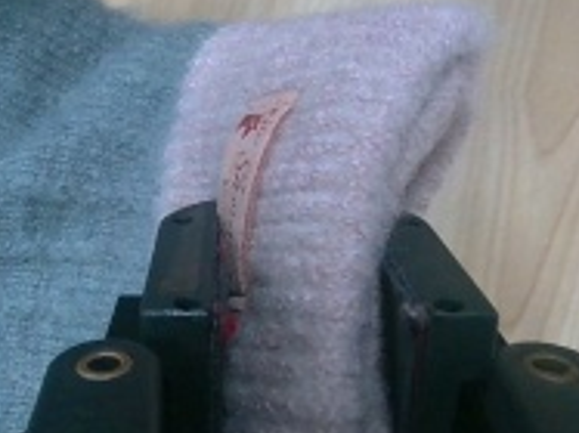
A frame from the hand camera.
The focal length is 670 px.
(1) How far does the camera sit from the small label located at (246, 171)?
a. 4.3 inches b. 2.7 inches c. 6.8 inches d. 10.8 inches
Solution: a
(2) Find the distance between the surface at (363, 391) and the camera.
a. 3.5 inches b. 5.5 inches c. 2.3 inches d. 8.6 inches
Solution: a
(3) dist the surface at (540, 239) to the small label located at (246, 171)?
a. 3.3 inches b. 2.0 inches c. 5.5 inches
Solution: c
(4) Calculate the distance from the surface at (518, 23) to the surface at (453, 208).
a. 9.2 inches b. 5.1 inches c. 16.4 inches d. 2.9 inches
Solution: d
